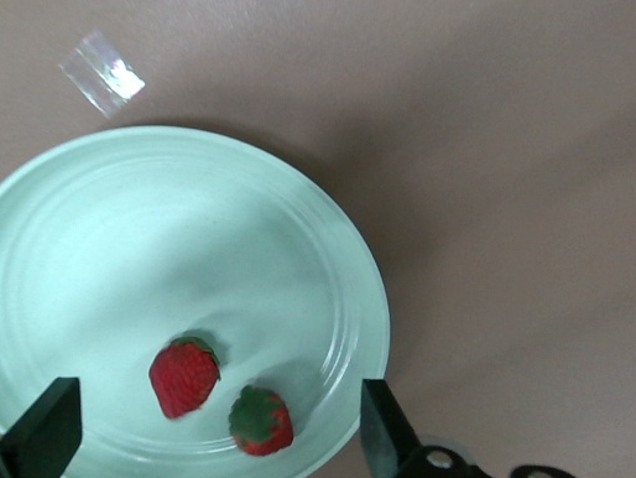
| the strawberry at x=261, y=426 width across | 30 mm |
